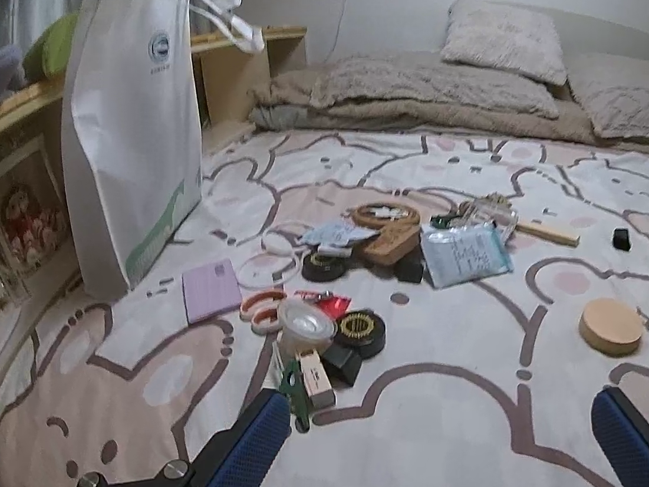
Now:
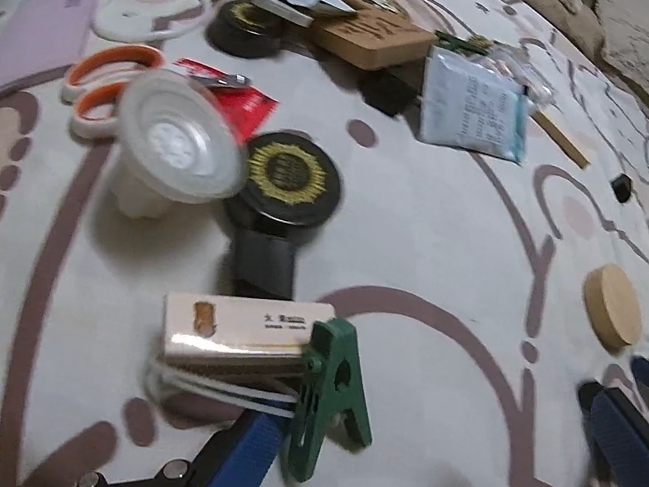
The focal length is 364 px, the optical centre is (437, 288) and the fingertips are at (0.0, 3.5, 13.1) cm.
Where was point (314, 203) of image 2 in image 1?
[370, 333]
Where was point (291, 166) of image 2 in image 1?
[358, 322]
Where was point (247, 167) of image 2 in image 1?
[337, 326]
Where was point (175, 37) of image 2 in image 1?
[288, 281]
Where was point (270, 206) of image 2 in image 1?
[349, 339]
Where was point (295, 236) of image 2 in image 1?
[363, 352]
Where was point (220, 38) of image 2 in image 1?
[310, 275]
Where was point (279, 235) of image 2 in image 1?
[357, 351]
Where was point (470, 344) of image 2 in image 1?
[474, 379]
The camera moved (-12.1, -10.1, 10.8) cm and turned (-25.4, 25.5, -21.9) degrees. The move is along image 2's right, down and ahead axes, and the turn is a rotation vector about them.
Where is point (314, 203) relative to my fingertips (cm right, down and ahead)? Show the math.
In image 1: (370, 333)
Lens distortion: small
Corrected for the turn = (370, 333) rotated by (25.4, -25.5, 21.9) degrees = (182, 83)
Shift in x = 182 - 314 = -132 px
Pixels from centre = 182 - 437 = -255 px
Depth = (focal length * move right - pixels from centre * move ahead) / shift = (364 * (-12.1) - (-255) * 10.8) / (-132) = (-4404.4 - (-2754)) / (-132) = -1650.4 / (-132) = 12.5 cm
Right of the camera ≈ -4.5 cm
Down from the camera ≈ -3.1 cm
Offset = (right, down, depth) - fingertips = (-4.5, -3.1, 12.5) - (0.0, 3.5, 13.1) = (-4.5, -6.6, -0.6) cm
Would closing now pinch that exact spot? no
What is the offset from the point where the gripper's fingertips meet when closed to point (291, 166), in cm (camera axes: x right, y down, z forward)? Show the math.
In image 1: (358, 322)
Lens distortion: too large to triangulate
Depth by eye ≈ 13.0 cm
Right of the camera ≈ -5.8 cm
Down from the camera ≈ -4.8 cm
Offset = (right, down, depth) - fingertips = (-5.8, -4.8, 13.0) - (0.0, 3.5, 13.1) = (-5.8, -8.3, -0.1) cm
Would closing now pinch that exact spot? no
